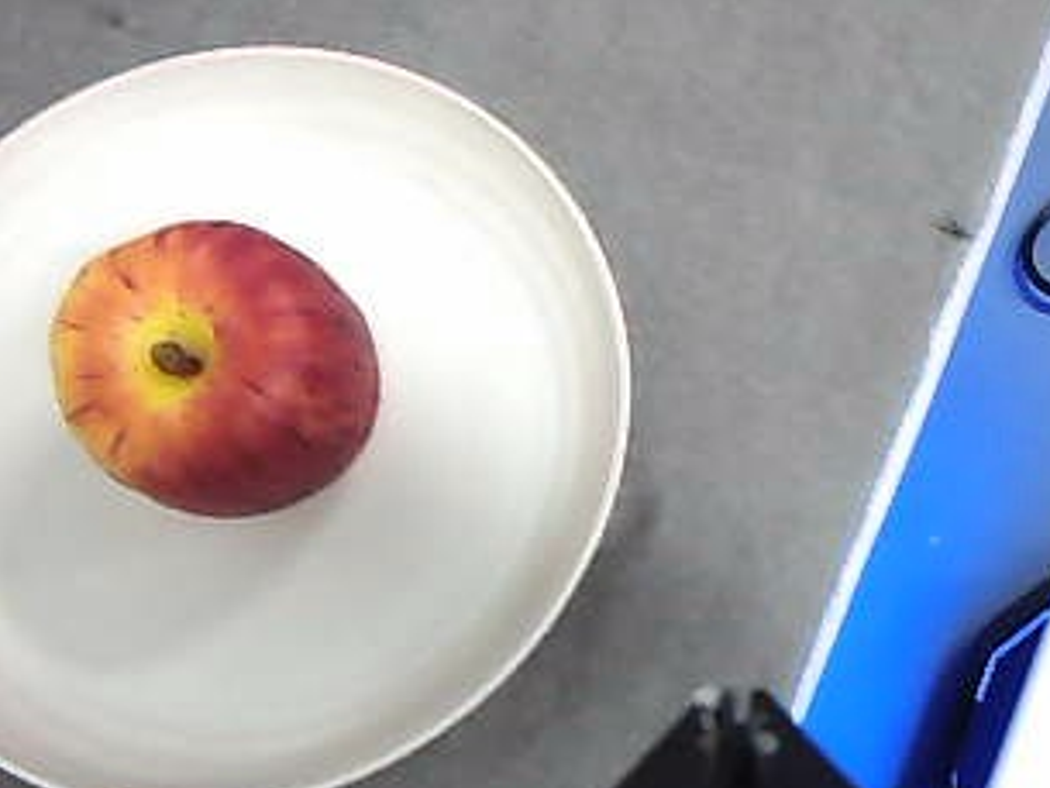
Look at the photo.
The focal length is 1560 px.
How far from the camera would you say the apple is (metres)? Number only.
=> 0.349
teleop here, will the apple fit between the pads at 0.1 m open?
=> yes
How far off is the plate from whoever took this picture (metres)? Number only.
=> 0.389
